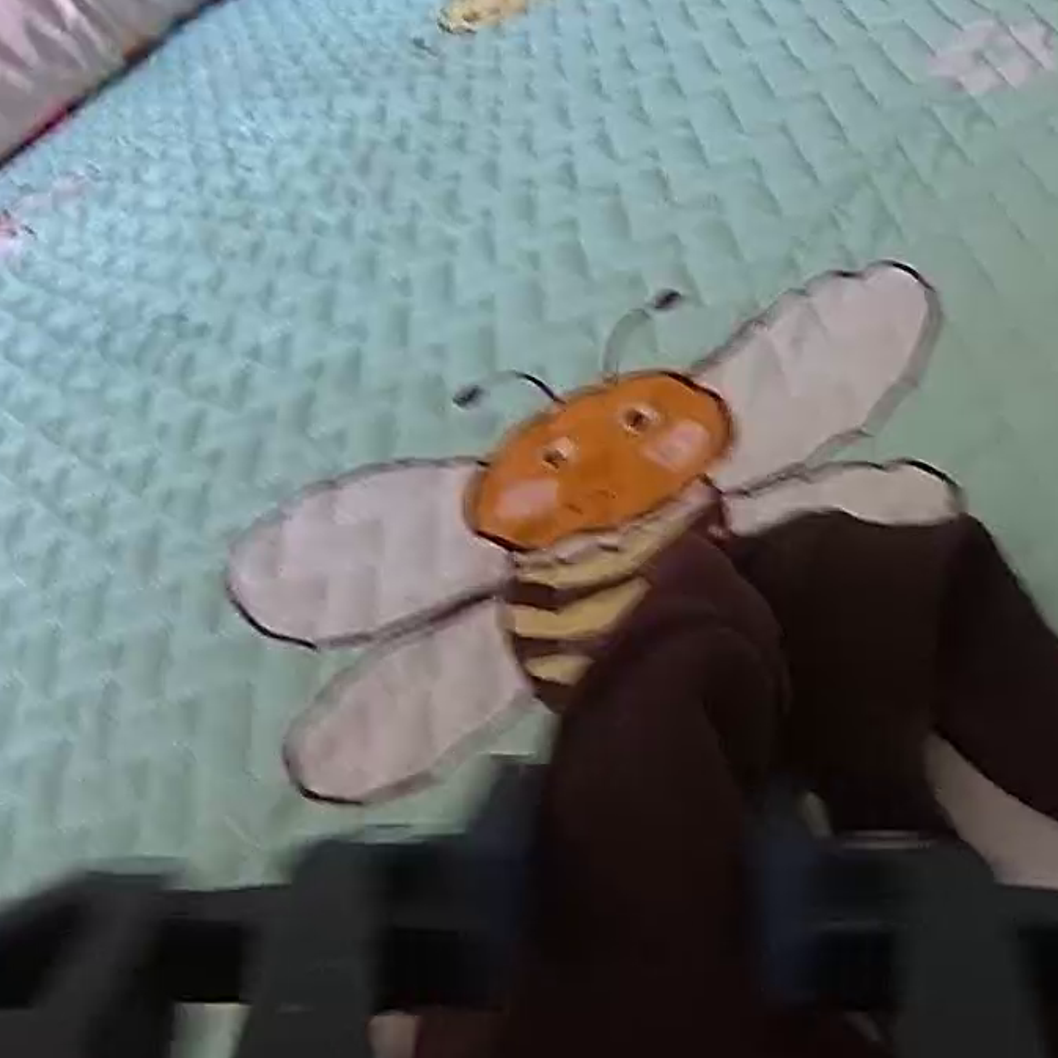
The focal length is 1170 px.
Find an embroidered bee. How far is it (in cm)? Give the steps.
Position in the image: (488, 577)
Endpoints: (326, 647), (931, 342)
Span in pixels = sqrt((931 - 326)**2 + (647 - 342)**2) = 678 px
Physical span ~ 15.6 cm
Distance = focal length * physical span / span in pixels = 1170 * 15.6 / 678 = 26.9 cm
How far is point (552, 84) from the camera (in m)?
0.462
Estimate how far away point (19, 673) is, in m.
0.293
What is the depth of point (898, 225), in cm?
30.6
